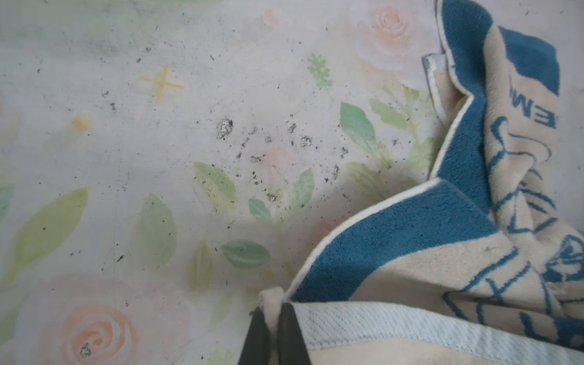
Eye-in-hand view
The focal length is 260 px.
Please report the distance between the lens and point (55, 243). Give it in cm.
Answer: 16.0
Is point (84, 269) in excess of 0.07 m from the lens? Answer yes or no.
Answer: yes
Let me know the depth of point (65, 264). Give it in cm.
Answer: 16.0
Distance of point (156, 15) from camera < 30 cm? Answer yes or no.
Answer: yes
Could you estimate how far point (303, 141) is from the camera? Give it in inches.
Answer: 8.9
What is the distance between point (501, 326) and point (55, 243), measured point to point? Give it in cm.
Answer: 31.8
